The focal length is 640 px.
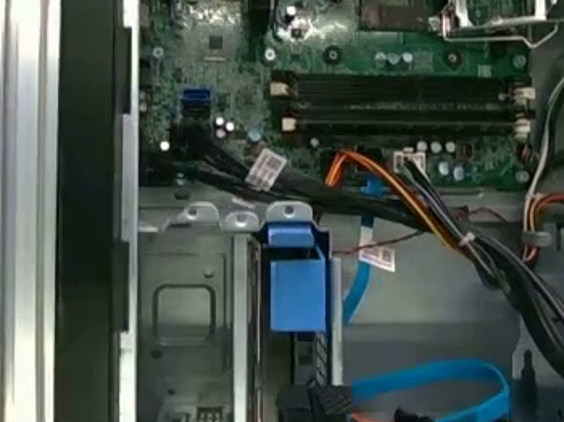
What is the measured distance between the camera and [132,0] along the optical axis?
0.226 m

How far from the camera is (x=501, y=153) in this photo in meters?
0.397

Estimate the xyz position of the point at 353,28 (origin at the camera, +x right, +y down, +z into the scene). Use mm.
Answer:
(44, -112, 387)

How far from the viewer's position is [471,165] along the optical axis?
0.394 meters

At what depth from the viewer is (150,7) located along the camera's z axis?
1.225 ft

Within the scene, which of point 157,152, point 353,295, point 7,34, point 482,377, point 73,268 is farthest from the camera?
point 7,34

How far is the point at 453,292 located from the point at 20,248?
27.0cm

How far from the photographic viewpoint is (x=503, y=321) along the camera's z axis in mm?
414

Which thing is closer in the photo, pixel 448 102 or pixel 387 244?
pixel 387 244

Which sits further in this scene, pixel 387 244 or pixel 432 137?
pixel 432 137

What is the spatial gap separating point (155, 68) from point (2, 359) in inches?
7.74

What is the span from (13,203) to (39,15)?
0.385ft

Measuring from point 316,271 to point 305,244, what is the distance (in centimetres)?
1.2

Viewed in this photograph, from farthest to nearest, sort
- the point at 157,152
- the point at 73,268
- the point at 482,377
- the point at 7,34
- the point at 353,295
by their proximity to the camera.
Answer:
the point at 7,34, the point at 157,152, the point at 353,295, the point at 482,377, the point at 73,268

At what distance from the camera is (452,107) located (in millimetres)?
385

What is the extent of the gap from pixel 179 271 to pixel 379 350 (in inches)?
5.27

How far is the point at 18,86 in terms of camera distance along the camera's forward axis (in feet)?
1.258

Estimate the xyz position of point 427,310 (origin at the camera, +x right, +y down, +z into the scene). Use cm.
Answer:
(9.2, 6.2, 41.0)

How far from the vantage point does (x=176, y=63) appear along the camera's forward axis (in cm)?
37.5

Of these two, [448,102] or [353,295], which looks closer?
[353,295]

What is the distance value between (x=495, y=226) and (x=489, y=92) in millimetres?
84

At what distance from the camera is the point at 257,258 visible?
246 millimetres

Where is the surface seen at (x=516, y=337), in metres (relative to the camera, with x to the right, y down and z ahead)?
(0.149, 0.080, 0.414)
